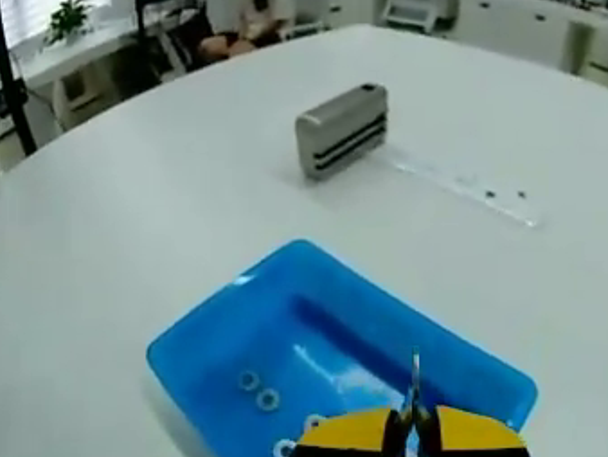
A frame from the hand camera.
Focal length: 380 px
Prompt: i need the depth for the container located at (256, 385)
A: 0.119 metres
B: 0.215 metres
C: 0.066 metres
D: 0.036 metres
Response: B

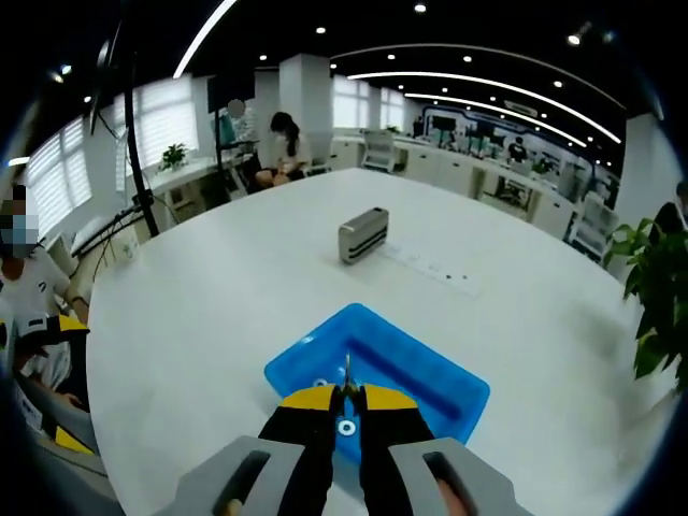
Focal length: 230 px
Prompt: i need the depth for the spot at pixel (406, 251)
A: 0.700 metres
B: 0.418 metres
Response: B

